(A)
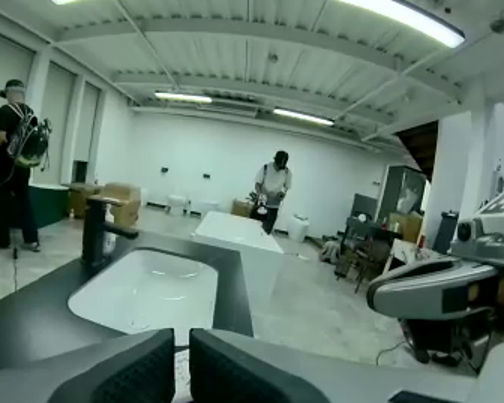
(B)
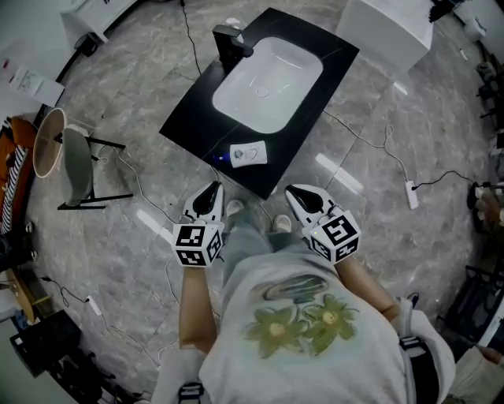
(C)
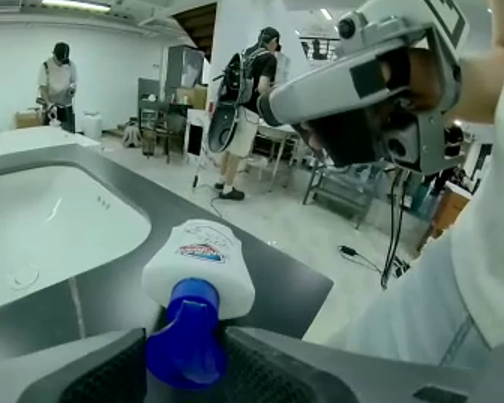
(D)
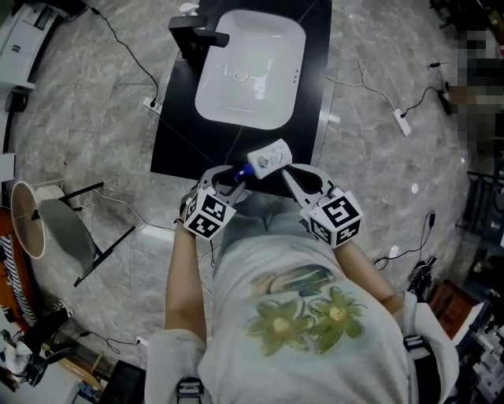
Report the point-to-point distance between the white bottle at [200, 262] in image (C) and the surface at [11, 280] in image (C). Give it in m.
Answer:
Approximately 0.41 metres
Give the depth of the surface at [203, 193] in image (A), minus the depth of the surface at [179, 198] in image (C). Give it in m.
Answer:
5.13 metres
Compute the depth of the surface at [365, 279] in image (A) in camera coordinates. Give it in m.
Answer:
Approximately 3.59 metres
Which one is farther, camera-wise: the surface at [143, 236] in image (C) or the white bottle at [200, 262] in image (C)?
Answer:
The surface at [143, 236] in image (C)
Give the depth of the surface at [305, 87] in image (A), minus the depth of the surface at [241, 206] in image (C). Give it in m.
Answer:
1.81 metres
